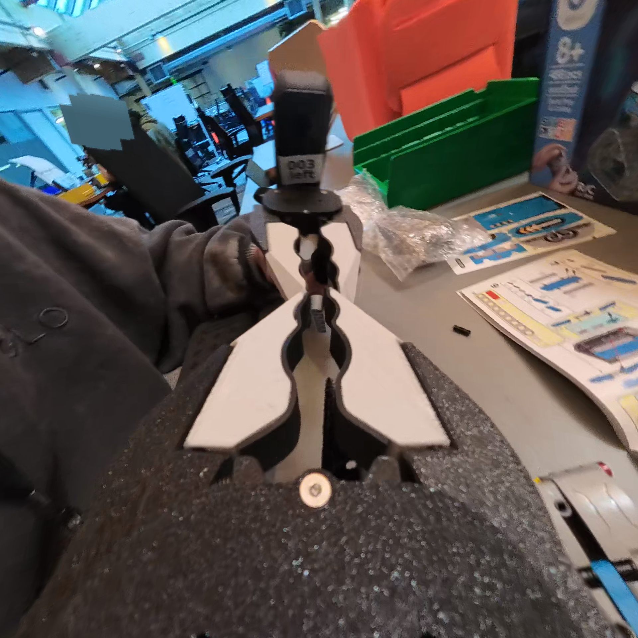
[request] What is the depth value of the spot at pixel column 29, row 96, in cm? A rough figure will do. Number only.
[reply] 433
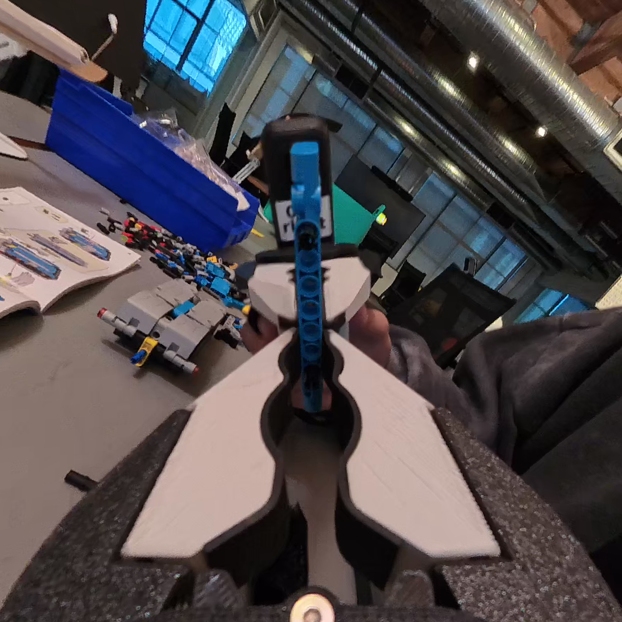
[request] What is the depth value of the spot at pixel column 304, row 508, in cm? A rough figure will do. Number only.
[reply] 25
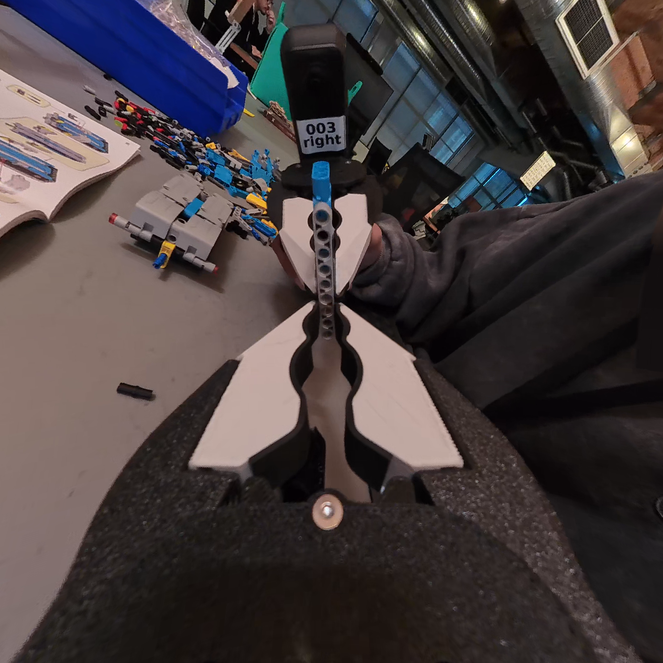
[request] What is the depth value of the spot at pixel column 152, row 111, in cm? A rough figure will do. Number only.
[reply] 41
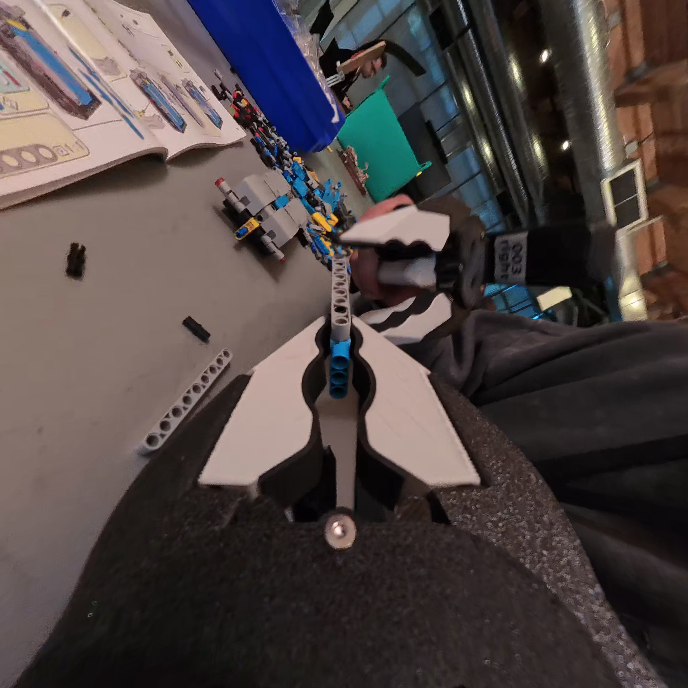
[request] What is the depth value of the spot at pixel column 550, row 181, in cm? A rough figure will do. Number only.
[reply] 464
